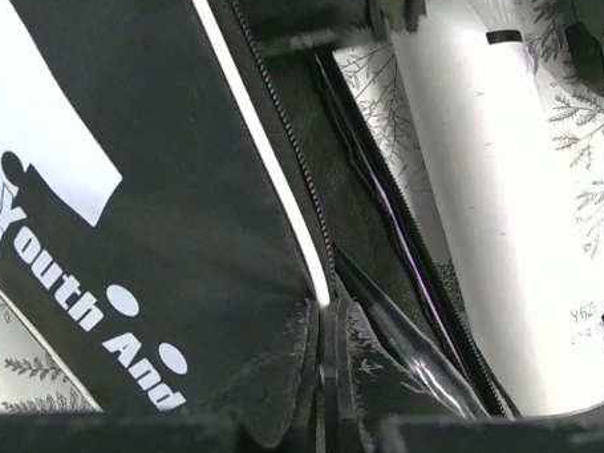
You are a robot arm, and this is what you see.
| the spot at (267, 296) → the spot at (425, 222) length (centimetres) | 19.3 |
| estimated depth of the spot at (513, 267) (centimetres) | 26.9 |
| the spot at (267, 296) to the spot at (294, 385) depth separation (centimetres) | 6.2 |
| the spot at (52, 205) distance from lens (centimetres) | 18.7 |
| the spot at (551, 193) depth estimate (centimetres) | 26.9 |
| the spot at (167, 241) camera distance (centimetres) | 16.4 |
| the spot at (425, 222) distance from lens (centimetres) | 32.4 |
